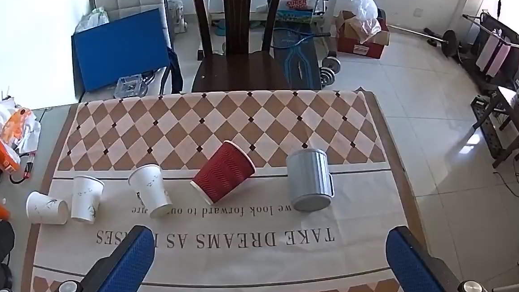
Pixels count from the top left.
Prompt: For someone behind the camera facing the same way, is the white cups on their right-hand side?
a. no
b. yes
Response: a

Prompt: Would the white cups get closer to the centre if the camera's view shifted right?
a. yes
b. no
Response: b

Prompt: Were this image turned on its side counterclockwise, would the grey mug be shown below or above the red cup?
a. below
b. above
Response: b

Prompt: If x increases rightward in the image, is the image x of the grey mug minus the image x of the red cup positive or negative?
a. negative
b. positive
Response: b

